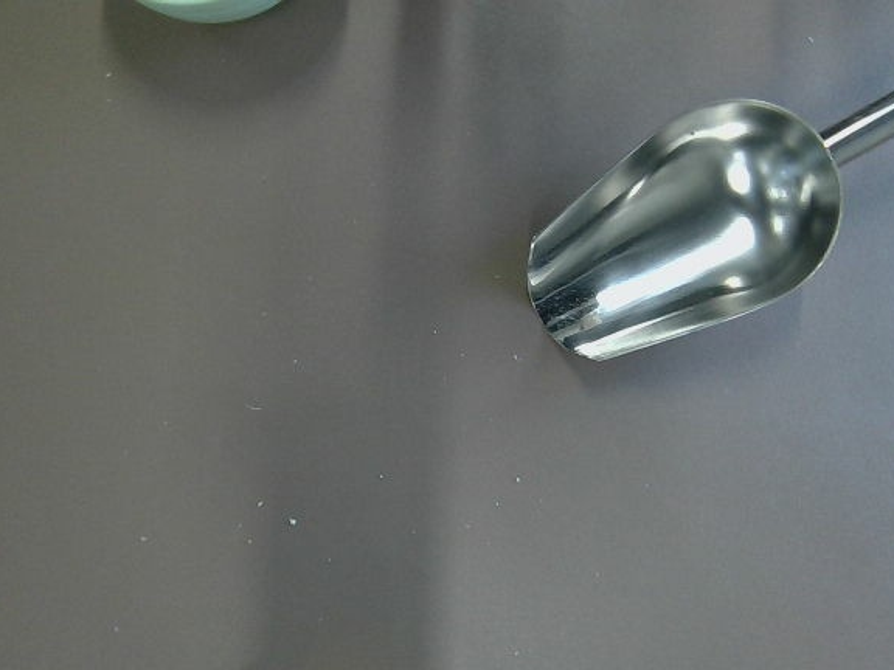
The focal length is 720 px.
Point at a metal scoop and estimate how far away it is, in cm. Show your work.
Pixel: (685, 225)
Edges: (717, 103), (792, 289)
Apparent span = sqrt((792 - 717)^2 + (289 - 103)^2) = 201 px
True span: about 9.6 cm
Depth = focal length * true span / apparent span = 720 * 9.6 / 201 = 34.4 cm
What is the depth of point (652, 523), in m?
0.36
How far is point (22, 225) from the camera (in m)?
0.39
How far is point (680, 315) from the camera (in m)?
0.35
